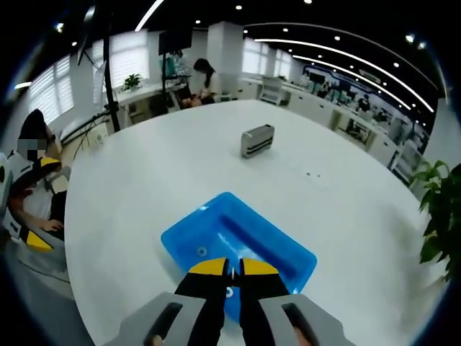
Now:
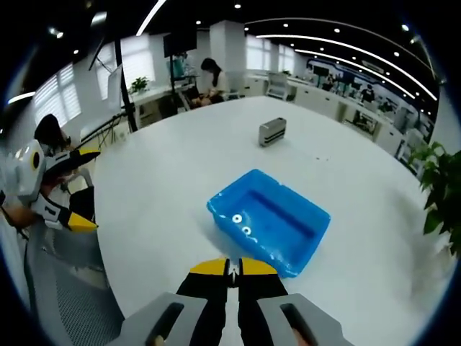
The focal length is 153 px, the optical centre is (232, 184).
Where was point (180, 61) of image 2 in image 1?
[173, 60]
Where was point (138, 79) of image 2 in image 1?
[132, 76]
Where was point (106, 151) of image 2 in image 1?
[83, 155]
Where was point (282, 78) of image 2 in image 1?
[277, 83]
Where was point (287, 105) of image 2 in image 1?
[279, 111]
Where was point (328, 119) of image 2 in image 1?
[321, 127]
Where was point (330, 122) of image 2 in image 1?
[322, 130]
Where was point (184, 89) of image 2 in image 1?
[175, 88]
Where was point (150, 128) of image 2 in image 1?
[130, 130]
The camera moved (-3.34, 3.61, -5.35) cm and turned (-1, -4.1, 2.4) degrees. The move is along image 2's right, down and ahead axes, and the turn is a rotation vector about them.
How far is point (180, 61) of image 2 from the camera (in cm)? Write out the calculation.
Match in image 1: (173, 60)
Lens distortion: too large to triangulate
Depth ≈ 122.3 cm
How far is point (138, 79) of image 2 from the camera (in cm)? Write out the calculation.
Match in image 1: (132, 76)
Lens distortion: too large to triangulate
Depth ≈ 192.4 cm
